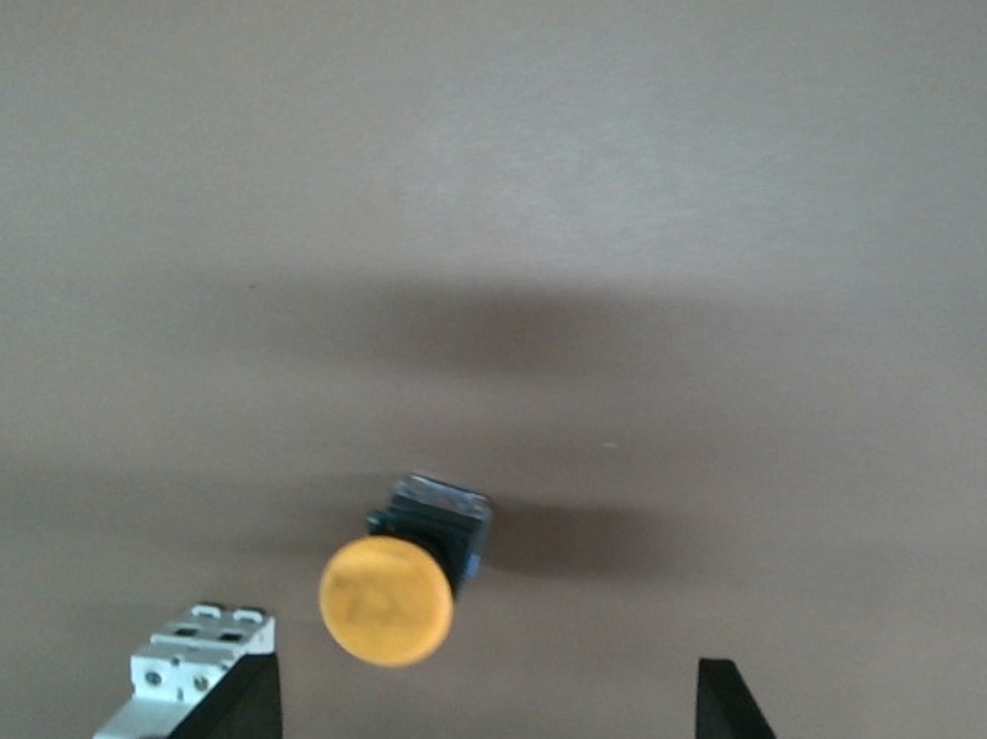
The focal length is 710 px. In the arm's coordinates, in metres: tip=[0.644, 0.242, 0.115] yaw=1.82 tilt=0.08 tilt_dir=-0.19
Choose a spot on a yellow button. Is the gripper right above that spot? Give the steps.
Yellow button: pixel (395, 591)
Going straight down, the gripper lands at: (522, 513)
Offset right in the picture ~ -0.032 m
Offset up in the picture ~ 0.003 m
Picture right, in the arm's axes = (cos(yaw), sin(yaw)) = (cos(1.82), sin(1.82)) = (-0.247, 0.969)
Picture up, in the arm's axes = (-sin(yaw), cos(yaw)) = (-0.969, -0.247)
Move = offset right * picture right + offset up * picture up = -0.032 * (-0.247, 0.969) + 0.003 * (-0.969, -0.247) = (0.005, -0.032) m
New position = tip + move = (0.644, 0.242) + (0.005, -0.032) = (0.649, 0.210) m
Length of the move = sqrt(0.005**2 + (-0.032)**2) = 0.032 m
Lined up (within 0.02 m)? 0.032 >= 0.02, so no
